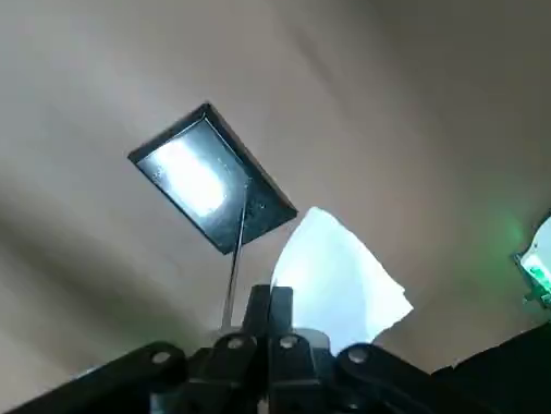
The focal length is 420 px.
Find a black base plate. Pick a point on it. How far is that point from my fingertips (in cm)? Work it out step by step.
Where the fingertips would meet: pixel (274, 305), depth ≈ 15.6 cm
Black base plate: pixel (194, 175), depth ≈ 56.5 cm
Ahead = object depth - fingertip depth = 56.5 - 15.6 = 40.9 cm
Right of the fingertips ≈ -13.0 cm
Down from the fingertips ≈ -3.0 cm
Distance = √(ahead² + right² + down²) = √(40.9² + (-13.0)² + (-3.0)²) = 43.0 cm
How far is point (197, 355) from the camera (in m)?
0.11
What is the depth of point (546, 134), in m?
0.57
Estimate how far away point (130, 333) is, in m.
0.73
